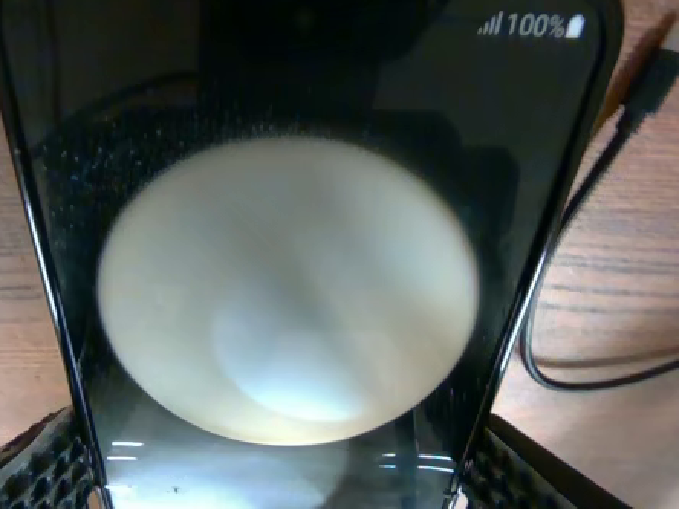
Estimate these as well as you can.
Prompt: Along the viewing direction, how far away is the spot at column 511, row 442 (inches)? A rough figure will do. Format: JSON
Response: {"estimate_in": 3}

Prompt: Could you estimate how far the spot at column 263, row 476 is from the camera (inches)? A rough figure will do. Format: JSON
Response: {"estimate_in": 4}

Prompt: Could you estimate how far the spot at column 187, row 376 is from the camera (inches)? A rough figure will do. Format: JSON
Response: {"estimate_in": 3}

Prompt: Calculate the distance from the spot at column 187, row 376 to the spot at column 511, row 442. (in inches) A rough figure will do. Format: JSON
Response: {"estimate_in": 2}

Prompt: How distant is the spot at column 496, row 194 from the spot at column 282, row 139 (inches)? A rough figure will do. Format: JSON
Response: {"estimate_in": 1}

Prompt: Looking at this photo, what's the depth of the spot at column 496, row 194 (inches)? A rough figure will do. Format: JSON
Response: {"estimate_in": 3}

